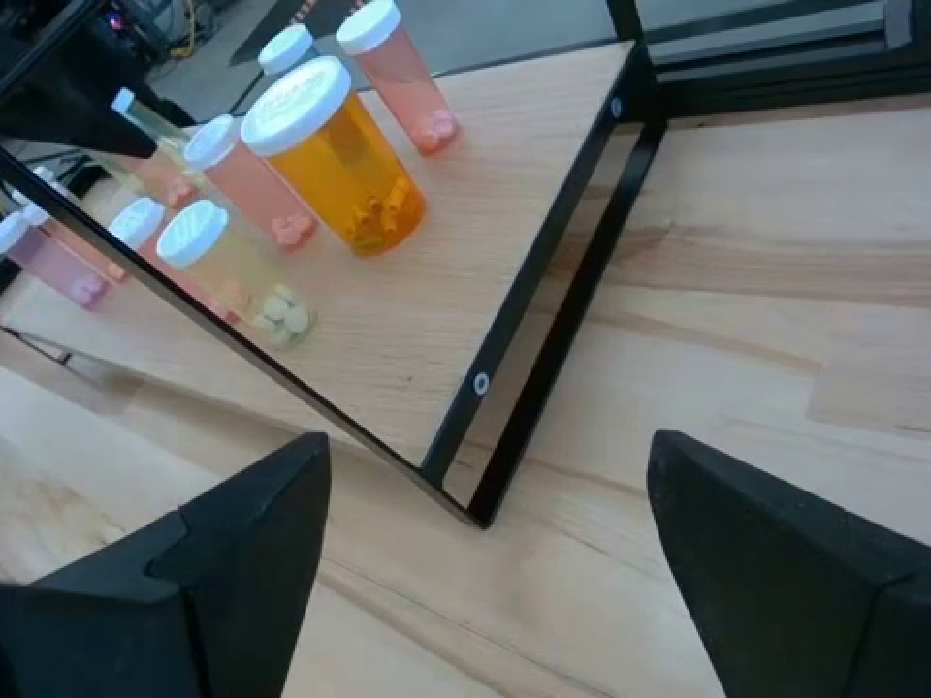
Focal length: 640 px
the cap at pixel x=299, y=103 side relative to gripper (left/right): left
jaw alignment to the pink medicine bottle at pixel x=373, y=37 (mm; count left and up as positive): [28, 79]
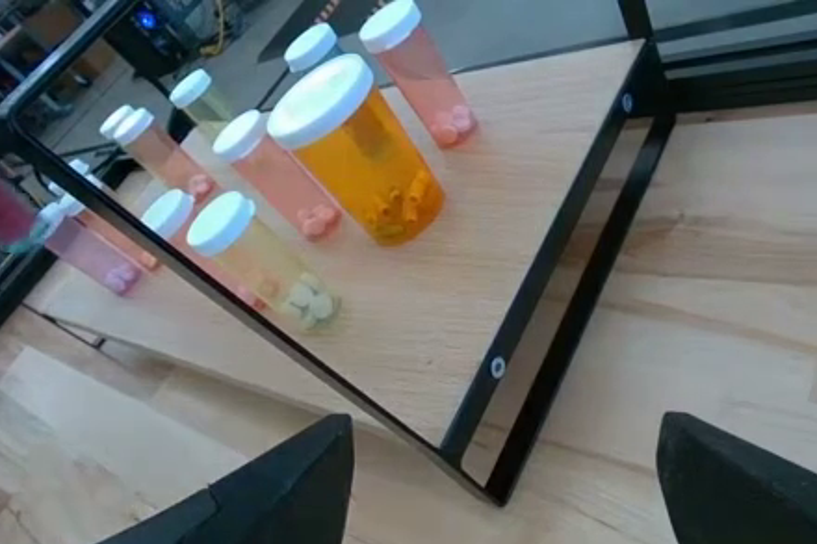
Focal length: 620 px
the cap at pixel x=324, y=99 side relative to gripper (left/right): left
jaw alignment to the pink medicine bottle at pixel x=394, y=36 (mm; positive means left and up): [28, 79]
